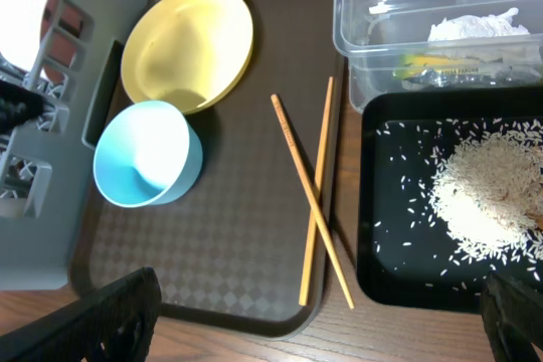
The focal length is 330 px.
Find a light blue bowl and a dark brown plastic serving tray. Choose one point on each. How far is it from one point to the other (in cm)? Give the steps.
Light blue bowl: at (148, 162), depth ≈ 39.2 cm
Dark brown plastic serving tray: at (219, 241), depth ≈ 34.7 cm
Difference across the image ≈ 13.3 cm
Depth difference = 39.2 − 34.7 = 4.5 cm
Straight-line distance = √(difference across the image² + depth difference²) = √(13.3² + 4.5²) = 14.0 cm
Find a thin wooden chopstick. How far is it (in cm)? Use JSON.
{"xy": [302, 172], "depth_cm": 33.4}
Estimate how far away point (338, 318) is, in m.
0.300
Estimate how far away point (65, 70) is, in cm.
36.9
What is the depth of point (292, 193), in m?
0.340
